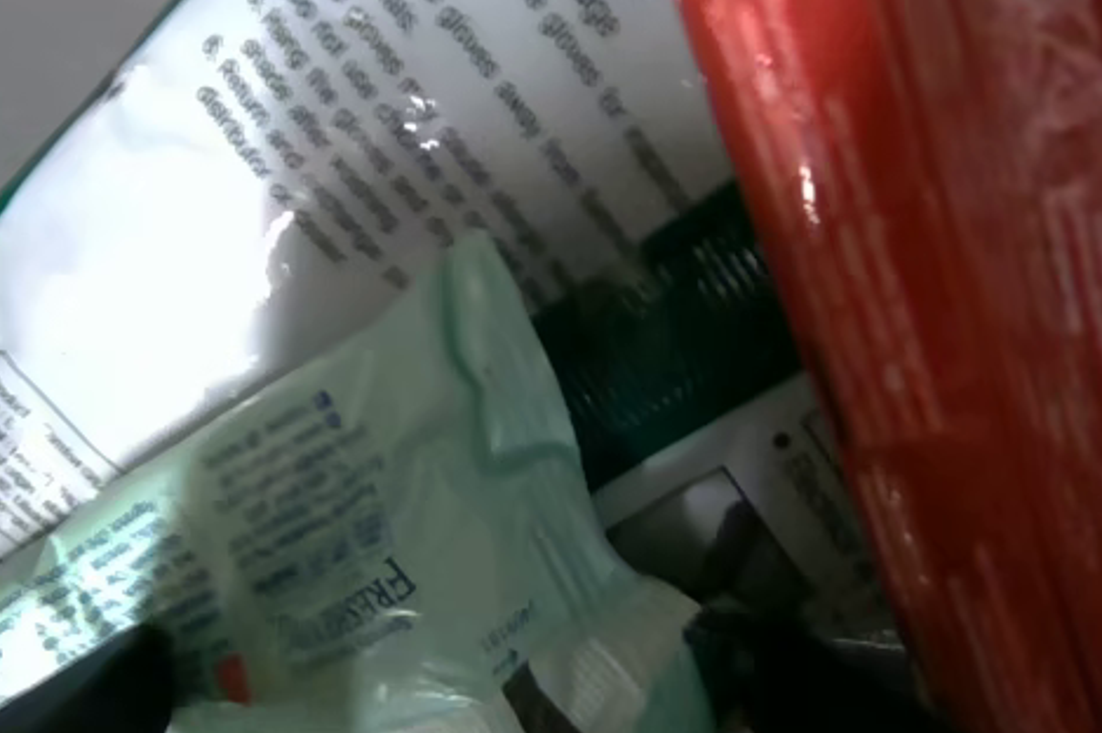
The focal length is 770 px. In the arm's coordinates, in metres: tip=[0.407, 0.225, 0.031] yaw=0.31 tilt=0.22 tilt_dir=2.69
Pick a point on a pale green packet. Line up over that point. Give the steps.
Pale green packet: pixel (384, 586)
Where the gripper would land: (452, 667)
Gap right in the picture ~ -0.006 m
Gap up in the picture ~ 0.019 m
Picture right, in the arm's axes = (cos(yaw), sin(yaw)) = (cos(0.31), sin(0.31)) = (0.952, 0.305)
Picture up, in the arm's axes = (-sin(yaw), cos(yaw)) = (-0.305, 0.952)
Move = gap right * picture right + gap up * picture up = -0.006 * (0.952, 0.305) + 0.019 * (-0.305, 0.952) = (-0.012, 0.016) m
Target = tip + move = (0.407, 0.225) + (-0.012, 0.016) = (0.395, 0.241) m
Distance to move = sqrt((-0.012)**2 + 0.016**2) = 0.02000 m
Already lined up (within 0.02 m)? 0.02000 >= 0.02, so no
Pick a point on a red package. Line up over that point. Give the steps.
Red package: pixel (948, 327)
Where the gripper would land: (452, 667)
Gap right in the picture ~ 0.043 m
Gap up in the picture ~ 0.047 m
Picture right, in the arm's axes = (cos(yaw), sin(yaw)) = (cos(0.31), sin(0.31)) = (0.952, 0.305)
Picture up, in the arm's axes = (-sin(yaw), cos(yaw)) = (-0.305, 0.952)
Move = gap right * picture right + gap up * picture up = 0.043 * (0.952, 0.305) + 0.047 * (-0.305, 0.952) = (0.027, 0.058) m
Target = tip + move = (0.407, 0.225) + (0.027, 0.058) = (0.434, 0.283) m
Distance to move = sqrt(0.027**2 + 0.058**2) = 0.064 m
Already lined up (within 0.02 m)? 0.064 >= 0.02, so no
